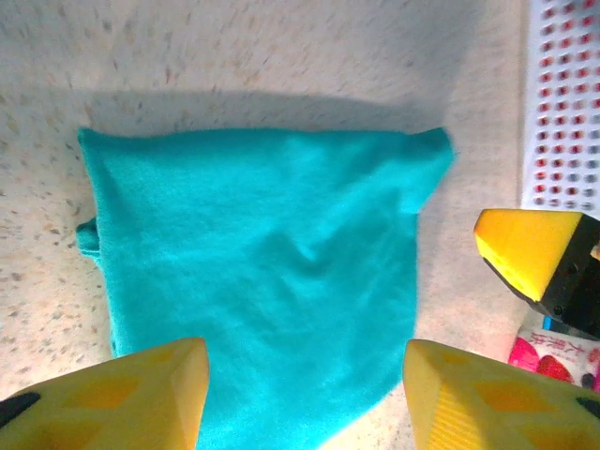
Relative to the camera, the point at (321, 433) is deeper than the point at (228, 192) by 5.7 centimeters.
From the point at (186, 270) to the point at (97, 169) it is 5.3 centimeters.
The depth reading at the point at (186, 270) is 15.6 centimeters.
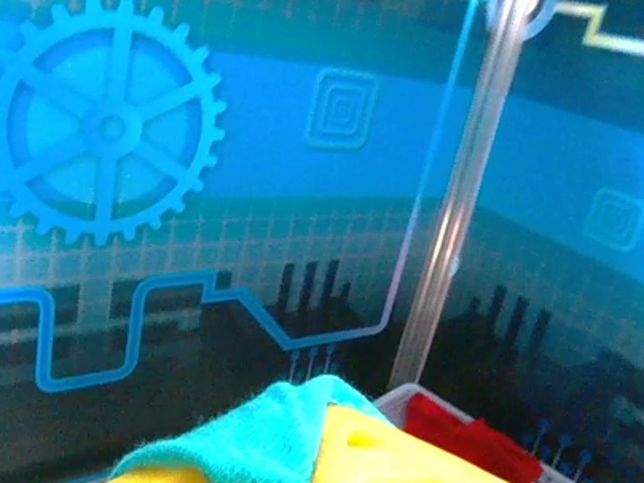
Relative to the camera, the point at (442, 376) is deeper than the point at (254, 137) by 33.4 centimeters.
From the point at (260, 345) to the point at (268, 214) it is 22.0 centimeters.
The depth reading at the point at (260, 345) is 97.1 centimeters.
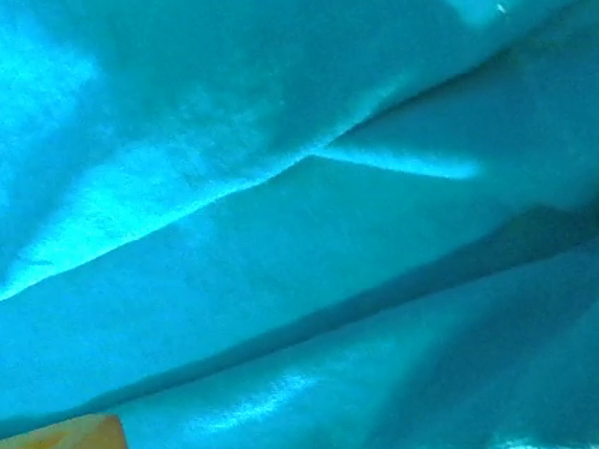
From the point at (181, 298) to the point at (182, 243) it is 1.6 centimeters.
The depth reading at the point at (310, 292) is 12.8 centimeters.
